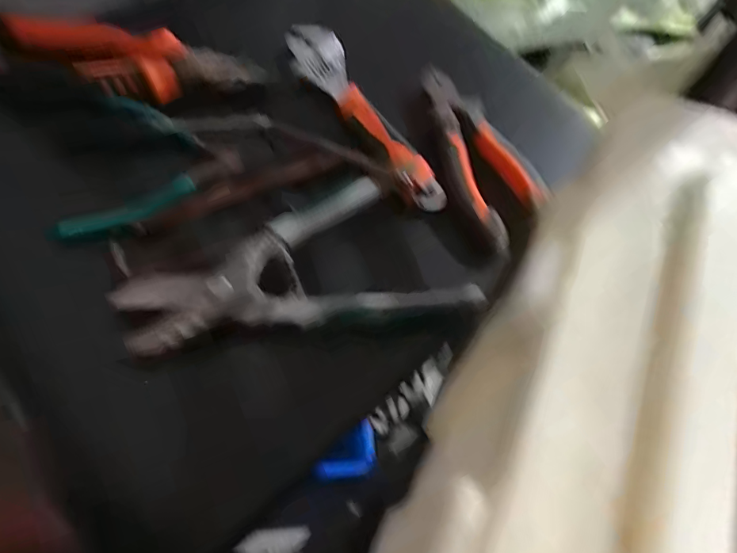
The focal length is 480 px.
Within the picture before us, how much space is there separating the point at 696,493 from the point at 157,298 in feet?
0.787

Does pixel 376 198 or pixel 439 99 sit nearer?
pixel 376 198

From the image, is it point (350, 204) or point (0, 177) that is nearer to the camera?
point (350, 204)

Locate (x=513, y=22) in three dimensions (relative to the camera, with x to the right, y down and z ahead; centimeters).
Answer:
(18.8, -33.0, 62.1)

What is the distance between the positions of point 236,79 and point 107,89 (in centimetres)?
8.8

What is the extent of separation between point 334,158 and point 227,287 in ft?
0.384

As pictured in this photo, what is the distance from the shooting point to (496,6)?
1.963 ft

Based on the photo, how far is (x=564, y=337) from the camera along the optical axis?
0.115 metres

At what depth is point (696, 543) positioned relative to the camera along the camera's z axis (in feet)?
0.288

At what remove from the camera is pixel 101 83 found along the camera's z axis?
1.079 feet

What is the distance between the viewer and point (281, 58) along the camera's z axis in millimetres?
356

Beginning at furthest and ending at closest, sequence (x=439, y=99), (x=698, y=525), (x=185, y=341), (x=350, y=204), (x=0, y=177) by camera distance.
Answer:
(x=0, y=177) > (x=439, y=99) > (x=350, y=204) > (x=185, y=341) > (x=698, y=525)

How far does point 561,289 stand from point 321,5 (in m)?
0.512

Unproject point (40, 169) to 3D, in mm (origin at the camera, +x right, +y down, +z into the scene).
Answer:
(-286, -93, 416)

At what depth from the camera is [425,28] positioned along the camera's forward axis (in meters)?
0.668

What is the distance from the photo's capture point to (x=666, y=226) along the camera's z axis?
0.128 metres

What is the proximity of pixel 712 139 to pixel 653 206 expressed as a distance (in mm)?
39

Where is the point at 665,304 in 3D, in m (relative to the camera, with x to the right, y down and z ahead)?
(0.072, 0.007, 0.116)

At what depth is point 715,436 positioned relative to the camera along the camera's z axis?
0.097 meters

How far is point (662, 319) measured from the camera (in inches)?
4.48

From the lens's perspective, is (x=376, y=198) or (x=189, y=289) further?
(x=376, y=198)

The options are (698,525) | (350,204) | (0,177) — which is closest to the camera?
(698,525)

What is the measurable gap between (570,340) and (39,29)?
0.422 metres
